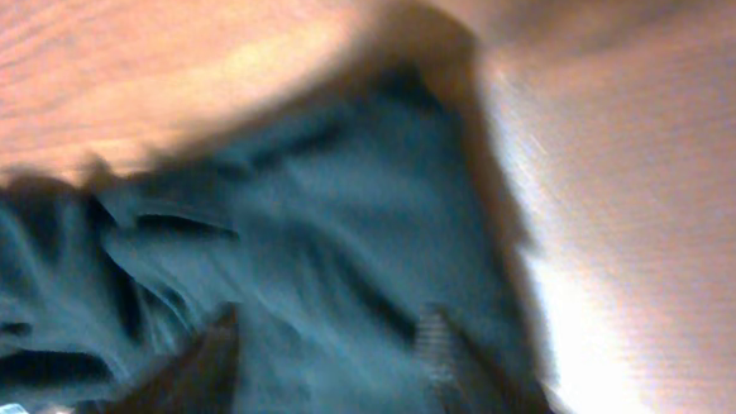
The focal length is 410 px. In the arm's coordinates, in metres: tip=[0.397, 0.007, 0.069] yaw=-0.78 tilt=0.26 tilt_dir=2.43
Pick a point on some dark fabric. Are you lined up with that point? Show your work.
Dark fabric: at (315, 225)
Spot straight below the gripper: (379, 210)
Offset right in the picture ≈ -0.025 m
Offset up in the picture ≈ -0.010 m
Picture right, in the arm's axes = (cos(yaw), sin(yaw)) = (cos(-0.78), sin(-0.78)) = (0.711, -0.703)
Picture up, in the arm's axes = (-sin(yaw), cos(yaw)) = (0.703, 0.711)
Move = offset right × picture right + offset up × picture up = -0.025 × (0.711, -0.703) + (-0.010) × (0.703, 0.711) = (-0.025, 0.010) m
Target = tip + move = (0.397, 0.007) + (-0.025, 0.010) = (0.372, 0.017) m
Distance to move = √((-0.025)² + 0.010²) = 0.027 m
Lined up (within 0.02 m)? 0.027 ≥ 0.02, so no
